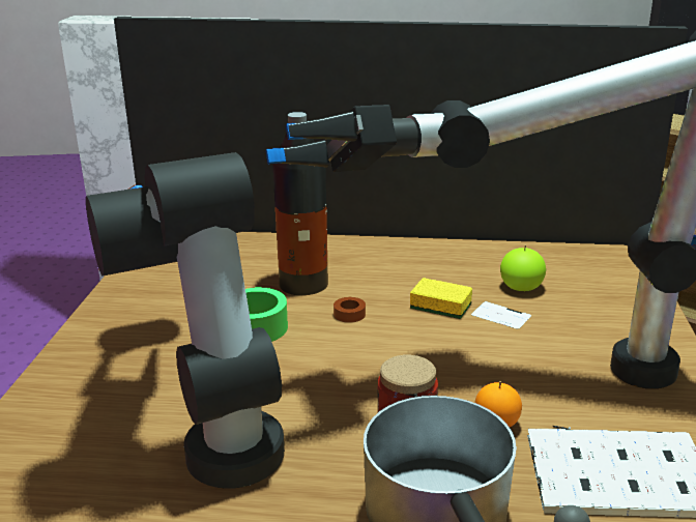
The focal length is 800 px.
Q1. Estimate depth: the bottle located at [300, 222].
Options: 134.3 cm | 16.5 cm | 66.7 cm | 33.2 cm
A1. 134.3 cm

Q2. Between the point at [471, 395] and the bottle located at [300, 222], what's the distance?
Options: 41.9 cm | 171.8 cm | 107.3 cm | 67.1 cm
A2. 41.9 cm

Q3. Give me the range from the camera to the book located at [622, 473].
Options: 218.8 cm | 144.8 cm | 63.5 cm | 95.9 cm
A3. 95.9 cm

